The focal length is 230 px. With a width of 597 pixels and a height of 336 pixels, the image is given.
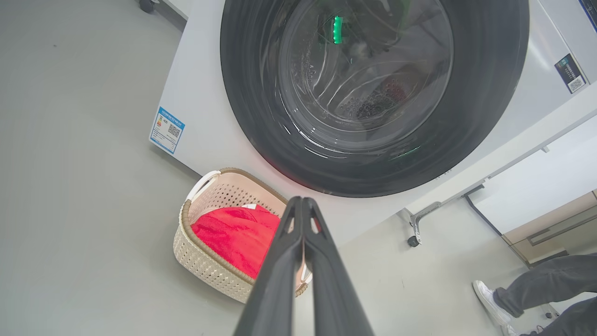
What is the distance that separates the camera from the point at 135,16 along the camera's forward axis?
2.911ft

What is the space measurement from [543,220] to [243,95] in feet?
13.55

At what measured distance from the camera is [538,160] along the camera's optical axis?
2.63 meters

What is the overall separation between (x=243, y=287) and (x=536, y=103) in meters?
0.55

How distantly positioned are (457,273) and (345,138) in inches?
54.18

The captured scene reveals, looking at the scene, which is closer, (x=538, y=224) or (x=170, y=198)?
(x=170, y=198)

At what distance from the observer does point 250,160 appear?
1.686 feet

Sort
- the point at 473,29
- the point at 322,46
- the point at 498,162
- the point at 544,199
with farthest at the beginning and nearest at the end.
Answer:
the point at 544,199 → the point at 498,162 → the point at 322,46 → the point at 473,29

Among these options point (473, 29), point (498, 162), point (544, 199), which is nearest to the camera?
point (473, 29)

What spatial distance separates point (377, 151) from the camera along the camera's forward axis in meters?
0.43

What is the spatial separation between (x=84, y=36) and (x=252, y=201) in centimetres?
73.7

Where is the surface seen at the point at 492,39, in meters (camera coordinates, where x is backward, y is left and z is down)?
(-0.296, -0.262, -0.170)

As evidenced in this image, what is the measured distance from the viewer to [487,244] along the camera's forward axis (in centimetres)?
227.9

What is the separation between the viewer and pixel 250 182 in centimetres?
52.1

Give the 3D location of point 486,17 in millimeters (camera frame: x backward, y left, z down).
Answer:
(-286, -247, -195)

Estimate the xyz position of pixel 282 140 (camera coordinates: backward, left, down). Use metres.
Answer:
(-0.432, 0.031, -0.045)

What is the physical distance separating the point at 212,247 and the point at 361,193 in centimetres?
29.9

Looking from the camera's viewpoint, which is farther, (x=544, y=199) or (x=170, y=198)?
(x=544, y=199)

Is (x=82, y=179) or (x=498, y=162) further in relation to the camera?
(x=498, y=162)

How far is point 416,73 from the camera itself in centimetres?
38.9

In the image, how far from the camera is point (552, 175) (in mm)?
2511

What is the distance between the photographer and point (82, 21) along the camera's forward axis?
687mm

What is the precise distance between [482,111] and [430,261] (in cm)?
110.7
